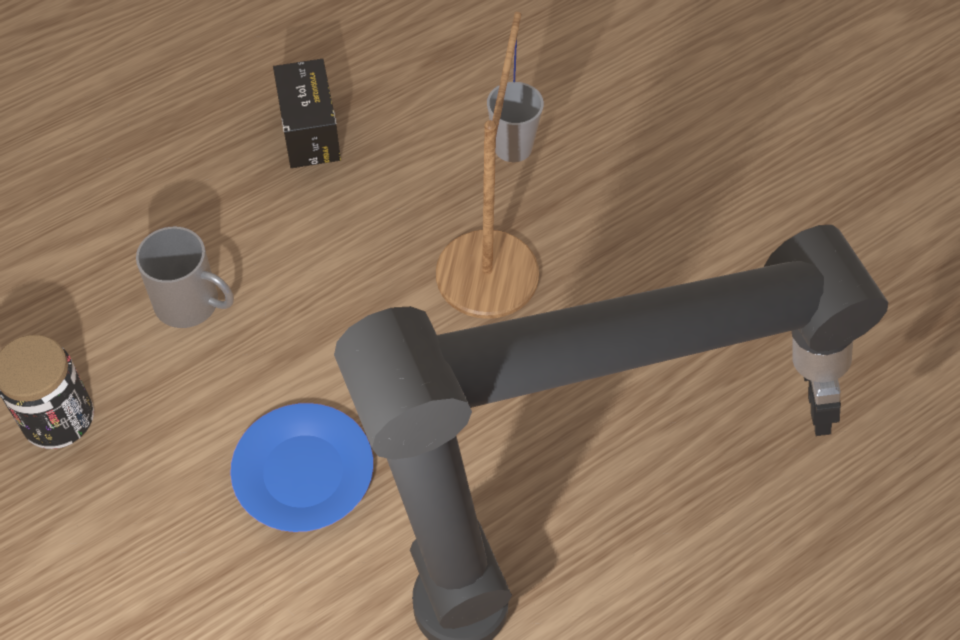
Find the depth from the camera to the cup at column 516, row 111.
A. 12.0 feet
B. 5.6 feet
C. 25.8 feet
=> B
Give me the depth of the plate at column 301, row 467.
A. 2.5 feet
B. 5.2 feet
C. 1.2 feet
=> B
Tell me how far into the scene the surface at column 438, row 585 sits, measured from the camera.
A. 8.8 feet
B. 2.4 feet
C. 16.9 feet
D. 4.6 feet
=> D
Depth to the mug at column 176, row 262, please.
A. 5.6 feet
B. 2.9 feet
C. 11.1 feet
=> A
